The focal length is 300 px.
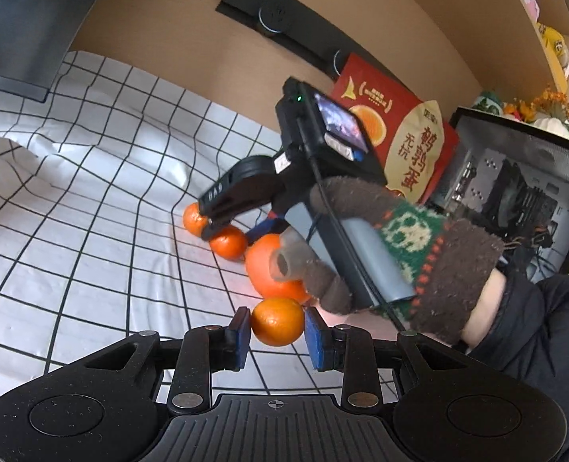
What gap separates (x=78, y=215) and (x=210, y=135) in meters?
0.263

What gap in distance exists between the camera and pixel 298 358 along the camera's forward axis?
24.0 centimetres

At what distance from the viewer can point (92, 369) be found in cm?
5.9

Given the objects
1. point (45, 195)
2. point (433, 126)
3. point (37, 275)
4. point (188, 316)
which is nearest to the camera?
point (37, 275)

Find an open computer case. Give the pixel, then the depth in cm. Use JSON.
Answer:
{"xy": [513, 186], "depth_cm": 44.3}

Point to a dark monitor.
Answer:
(11, 31)

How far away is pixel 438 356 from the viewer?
0.242 feet

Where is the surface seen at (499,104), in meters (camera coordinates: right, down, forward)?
(0.482, -0.287, 0.493)

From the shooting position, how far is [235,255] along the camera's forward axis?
34.5 cm

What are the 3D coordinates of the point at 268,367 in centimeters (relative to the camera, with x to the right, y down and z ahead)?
(-1.1, 10.4, 21.2)

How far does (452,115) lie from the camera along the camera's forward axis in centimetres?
54.2

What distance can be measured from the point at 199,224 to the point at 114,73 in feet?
0.916

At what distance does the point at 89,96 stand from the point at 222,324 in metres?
0.352

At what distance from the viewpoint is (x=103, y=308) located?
17.3cm

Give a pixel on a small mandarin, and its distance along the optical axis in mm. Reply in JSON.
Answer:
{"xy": [277, 320], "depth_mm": 129}

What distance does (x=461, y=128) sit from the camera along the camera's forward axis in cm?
52.2

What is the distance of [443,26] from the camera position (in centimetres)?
48.9

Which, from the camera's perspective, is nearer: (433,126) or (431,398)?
(431,398)

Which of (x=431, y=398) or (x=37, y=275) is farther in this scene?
(x=37, y=275)

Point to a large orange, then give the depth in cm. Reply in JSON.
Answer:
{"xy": [258, 264], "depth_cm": 28.5}

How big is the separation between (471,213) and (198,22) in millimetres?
581
